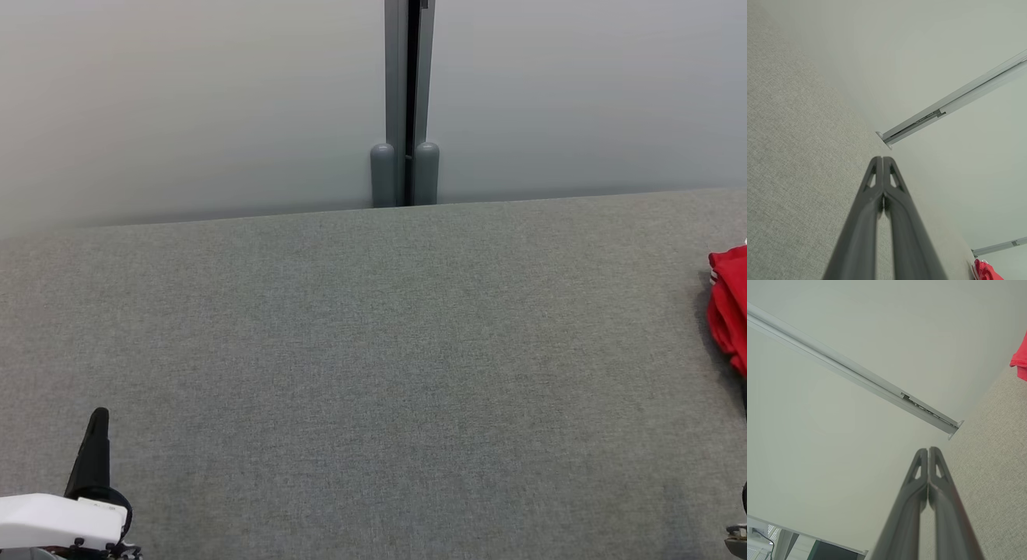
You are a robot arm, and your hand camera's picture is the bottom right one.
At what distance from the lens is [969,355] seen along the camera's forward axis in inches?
25.53

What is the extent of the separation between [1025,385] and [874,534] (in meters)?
1.14

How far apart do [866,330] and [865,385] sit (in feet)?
0.61

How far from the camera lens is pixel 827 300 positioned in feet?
2.18

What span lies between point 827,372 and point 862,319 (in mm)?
230

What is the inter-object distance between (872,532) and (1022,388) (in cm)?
113.4

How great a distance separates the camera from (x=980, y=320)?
600 mm

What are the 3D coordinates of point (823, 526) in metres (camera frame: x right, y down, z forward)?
(-0.364, 0.612, 1.136)

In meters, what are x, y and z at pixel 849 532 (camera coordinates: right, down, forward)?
(-0.224, 0.661, 1.133)

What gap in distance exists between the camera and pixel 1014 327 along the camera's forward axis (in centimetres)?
58.6

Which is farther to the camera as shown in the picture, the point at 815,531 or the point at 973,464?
the point at 815,531

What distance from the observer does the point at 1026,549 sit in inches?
5.79

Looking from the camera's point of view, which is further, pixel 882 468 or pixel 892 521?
pixel 882 468

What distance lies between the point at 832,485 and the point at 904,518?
1020 millimetres

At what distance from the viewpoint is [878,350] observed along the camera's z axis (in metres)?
0.70

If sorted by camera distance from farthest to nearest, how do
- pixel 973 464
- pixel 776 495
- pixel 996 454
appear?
pixel 776 495 > pixel 973 464 > pixel 996 454

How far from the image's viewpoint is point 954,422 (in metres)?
0.76

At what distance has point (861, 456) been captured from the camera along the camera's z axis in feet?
2.96

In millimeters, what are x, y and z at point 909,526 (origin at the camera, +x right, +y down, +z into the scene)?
(7, 35, 61)

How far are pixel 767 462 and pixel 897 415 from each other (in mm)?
659

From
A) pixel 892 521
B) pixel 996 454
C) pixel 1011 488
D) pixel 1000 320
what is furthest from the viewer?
pixel 1000 320

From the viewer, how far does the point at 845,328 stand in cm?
69.2

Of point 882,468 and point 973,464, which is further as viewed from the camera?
point 882,468
